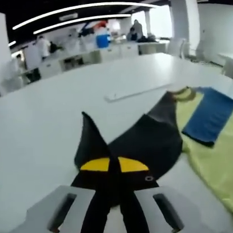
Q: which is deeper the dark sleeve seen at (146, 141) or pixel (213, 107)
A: Pixel (213, 107).
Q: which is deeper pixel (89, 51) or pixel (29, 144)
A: Pixel (89, 51).
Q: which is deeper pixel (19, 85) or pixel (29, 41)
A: Pixel (29, 41).
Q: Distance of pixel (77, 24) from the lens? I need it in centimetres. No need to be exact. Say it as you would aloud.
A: Four hundred seventy-one centimetres.
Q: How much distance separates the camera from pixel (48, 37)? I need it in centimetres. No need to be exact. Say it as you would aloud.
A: Four hundred fifty-three centimetres.
